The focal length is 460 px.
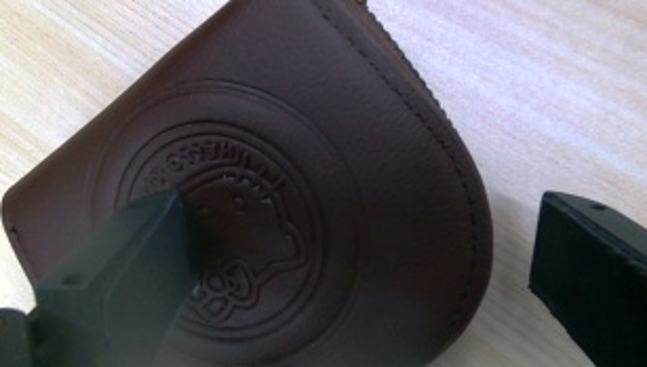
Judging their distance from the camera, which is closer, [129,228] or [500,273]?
[129,228]

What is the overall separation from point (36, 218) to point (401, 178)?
8.5 centimetres

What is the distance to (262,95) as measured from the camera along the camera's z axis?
3.52 inches

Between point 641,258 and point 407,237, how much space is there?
0.037m

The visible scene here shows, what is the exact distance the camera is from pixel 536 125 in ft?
0.372

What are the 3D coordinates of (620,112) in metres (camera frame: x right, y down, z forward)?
(0.071, -0.017, 0.110)

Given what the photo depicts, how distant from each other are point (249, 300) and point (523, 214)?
0.071 m

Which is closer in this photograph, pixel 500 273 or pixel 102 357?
pixel 102 357

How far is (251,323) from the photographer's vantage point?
0.100 m

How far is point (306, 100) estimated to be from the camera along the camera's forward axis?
8.7 cm

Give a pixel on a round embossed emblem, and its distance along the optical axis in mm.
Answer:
(226, 237), 97 mm

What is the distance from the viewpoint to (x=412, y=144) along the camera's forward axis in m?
0.085

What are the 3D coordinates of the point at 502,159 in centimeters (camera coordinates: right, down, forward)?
(4.5, -0.6, 11.5)

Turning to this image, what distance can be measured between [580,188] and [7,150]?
0.166 m

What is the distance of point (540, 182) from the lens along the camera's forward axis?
0.114 metres

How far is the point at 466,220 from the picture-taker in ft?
0.283

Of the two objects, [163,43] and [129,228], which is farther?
[163,43]

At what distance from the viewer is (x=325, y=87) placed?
86 millimetres
